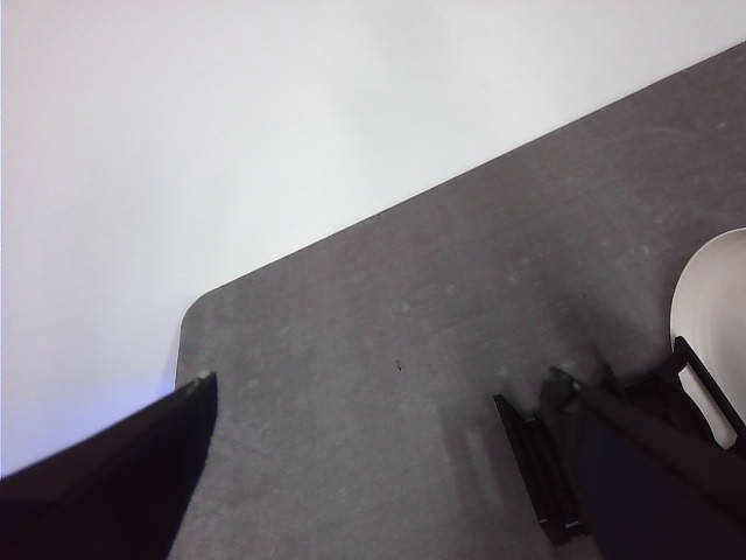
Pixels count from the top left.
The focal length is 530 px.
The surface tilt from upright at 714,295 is 32°.
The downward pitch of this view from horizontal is 46°.
